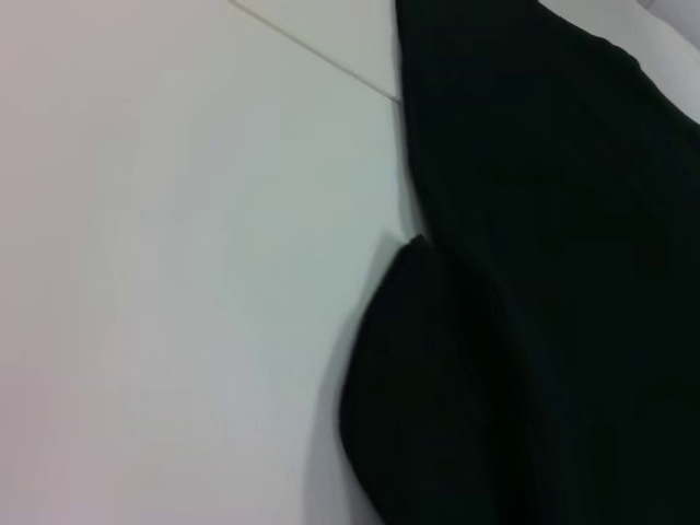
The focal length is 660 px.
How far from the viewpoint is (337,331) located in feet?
0.782

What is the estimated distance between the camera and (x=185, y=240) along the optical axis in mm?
220

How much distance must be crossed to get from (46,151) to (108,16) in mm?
80

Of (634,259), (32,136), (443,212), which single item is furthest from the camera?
(634,259)

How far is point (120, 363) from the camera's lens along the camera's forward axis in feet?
0.601

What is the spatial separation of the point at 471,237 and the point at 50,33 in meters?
0.194

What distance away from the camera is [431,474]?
22.3cm

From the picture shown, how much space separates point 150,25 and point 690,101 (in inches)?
24.98

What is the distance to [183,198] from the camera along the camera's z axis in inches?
9.06

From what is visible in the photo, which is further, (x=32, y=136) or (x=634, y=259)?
(x=634, y=259)

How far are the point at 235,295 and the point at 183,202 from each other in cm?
3.8

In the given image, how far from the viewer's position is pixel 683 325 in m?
0.396

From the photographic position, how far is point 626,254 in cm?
40.7

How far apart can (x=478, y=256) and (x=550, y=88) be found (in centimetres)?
24.0

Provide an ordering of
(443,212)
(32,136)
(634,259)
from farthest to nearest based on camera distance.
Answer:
1. (634,259)
2. (443,212)
3. (32,136)

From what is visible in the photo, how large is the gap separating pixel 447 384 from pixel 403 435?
0.036 meters

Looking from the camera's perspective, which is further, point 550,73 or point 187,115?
point 550,73

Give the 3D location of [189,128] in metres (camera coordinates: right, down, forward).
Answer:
(-0.058, -0.052, 0.252)

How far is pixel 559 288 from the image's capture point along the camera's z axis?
1.124ft

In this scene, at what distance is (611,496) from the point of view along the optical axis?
268 millimetres

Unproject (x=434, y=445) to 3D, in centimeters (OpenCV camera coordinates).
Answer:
(3.2, 6.2, 23.1)

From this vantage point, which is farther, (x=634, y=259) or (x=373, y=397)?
(x=634, y=259)

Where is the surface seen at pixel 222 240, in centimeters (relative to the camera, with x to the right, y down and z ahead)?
(-4.1, -0.9, 23.0)
